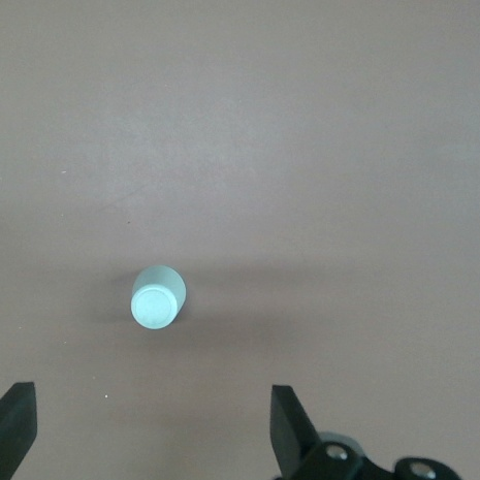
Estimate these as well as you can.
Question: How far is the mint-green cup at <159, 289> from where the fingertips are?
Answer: 31.5 cm

